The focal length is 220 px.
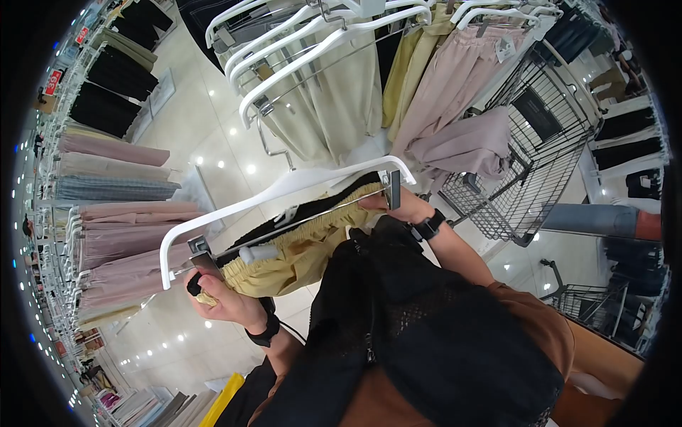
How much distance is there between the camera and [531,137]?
0.768 meters

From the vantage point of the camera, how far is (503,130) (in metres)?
0.534

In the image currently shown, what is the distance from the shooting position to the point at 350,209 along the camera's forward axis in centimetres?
32.6

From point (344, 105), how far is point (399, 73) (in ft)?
0.793

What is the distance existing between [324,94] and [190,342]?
2.902 metres

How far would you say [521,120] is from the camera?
0.755m

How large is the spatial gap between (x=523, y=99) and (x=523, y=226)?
0.605 metres

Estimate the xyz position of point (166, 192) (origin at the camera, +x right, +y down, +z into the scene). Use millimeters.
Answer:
(-1190, -154, 1086)

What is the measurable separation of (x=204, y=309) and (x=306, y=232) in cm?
16.6

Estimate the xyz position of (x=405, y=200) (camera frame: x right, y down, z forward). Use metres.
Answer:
(0.102, -0.025, 0.362)

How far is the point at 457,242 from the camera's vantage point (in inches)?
13.82

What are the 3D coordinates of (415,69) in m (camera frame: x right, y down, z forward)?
(0.198, -0.410, 0.493)

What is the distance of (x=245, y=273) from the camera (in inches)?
9.05

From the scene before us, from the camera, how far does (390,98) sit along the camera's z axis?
2.811 feet

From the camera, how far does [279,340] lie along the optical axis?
297 millimetres

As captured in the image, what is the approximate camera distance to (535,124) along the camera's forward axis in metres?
0.691
